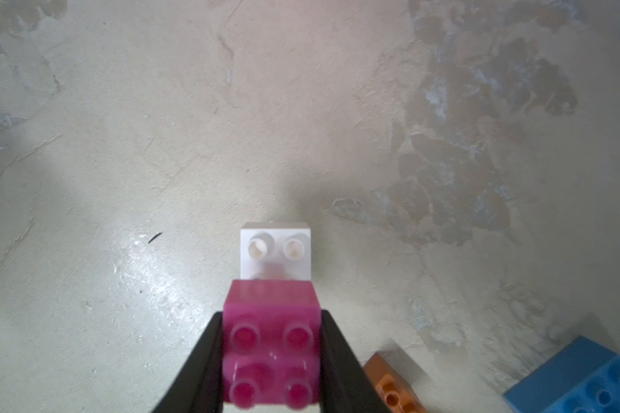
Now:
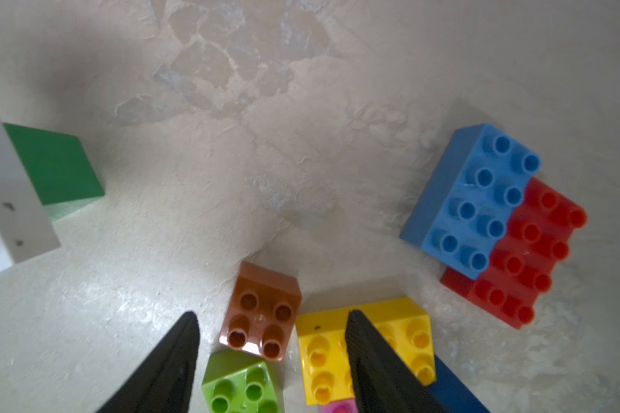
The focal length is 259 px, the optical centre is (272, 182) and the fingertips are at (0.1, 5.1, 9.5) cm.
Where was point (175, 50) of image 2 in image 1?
[393, 180]
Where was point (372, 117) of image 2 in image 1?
[518, 295]
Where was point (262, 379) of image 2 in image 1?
out of view
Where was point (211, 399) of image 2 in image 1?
out of view
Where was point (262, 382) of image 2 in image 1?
out of view
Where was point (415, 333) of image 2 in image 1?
out of view
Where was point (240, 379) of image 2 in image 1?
out of view
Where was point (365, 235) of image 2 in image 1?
[476, 380]
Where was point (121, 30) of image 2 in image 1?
[362, 149]
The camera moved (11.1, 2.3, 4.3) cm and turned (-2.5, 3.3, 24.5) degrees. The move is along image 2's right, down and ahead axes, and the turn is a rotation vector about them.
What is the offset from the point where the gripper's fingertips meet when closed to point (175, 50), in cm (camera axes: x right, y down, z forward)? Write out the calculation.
In image 1: (393, 180)
Lens distortion: small
Without the rotation = (393, 180) rotated by (2.5, -3.3, -24.5) degrees = (363, 123)
Shift in x = 363 - 175 = 188 px
Pixels from centre = 363 - 272 = 91 px
Depth = (focal length · move right - pixels from centre · move ahead) / shift = (259 · 11.1 - 91 · 4.3) / 188 = (2874.9 - 391.3) / 188 = 2483.6 / 188 = 13.2 cm
Right of the camera ≈ -4.9 cm
Down from the camera ≈ -6.3 cm
Offset = (right, down, depth) - fingertips = (-4.9, -6.3, 13.2) - (0.1, 5.1, 9.5) = (-5.0, -11.4, 3.7) cm
Between the fingers? no
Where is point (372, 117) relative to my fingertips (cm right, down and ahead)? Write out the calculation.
In image 1: (518, 295)
Lens distortion: small
Without the rotation = (518, 295) rotated by (2.5, -3.3, -24.5) degrees = (510, 175)
Shift in x = 510 - 372 = 138 px
Pixels from centre = 510 - 272 = 238 px
Depth = (focal length · move right - pixels from centre · move ahead) / shift = (259 · 11.1 - 238 · 4.3) / 138 = (2874.9 - 1023.4) / 138 = 1851.5 / 138 = 13.4 cm
Right of the camera ≈ 5.2 cm
Down from the camera ≈ -3.1 cm
Offset = (right, down, depth) - fingertips = (5.2, -3.1, 13.4) - (0.1, 5.1, 9.5) = (5.1, -8.2, 3.9) cm
Between the fingers? no
